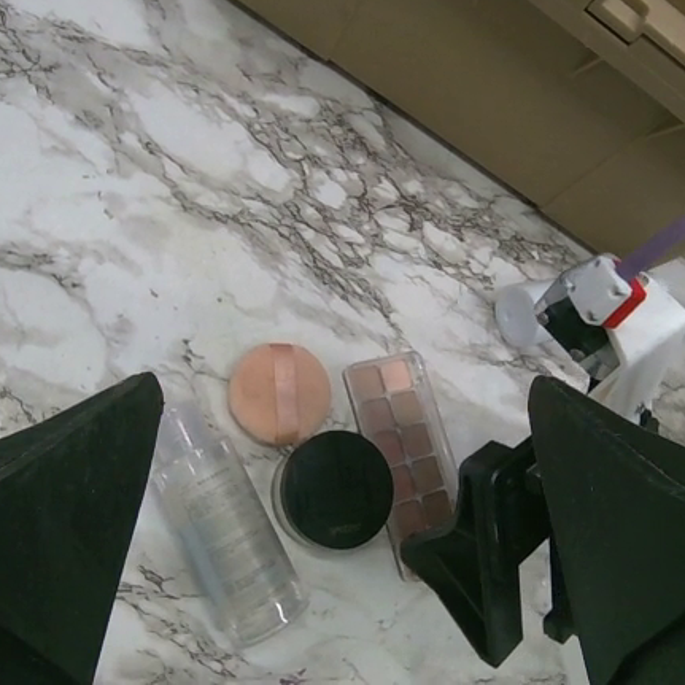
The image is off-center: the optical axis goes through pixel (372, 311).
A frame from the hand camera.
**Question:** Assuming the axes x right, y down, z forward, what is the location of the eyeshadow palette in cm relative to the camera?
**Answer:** (1.1, 4.9, 39.2)

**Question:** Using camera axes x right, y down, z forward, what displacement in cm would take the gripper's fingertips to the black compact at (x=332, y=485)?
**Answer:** (-1.4, 7.4, 18.2)

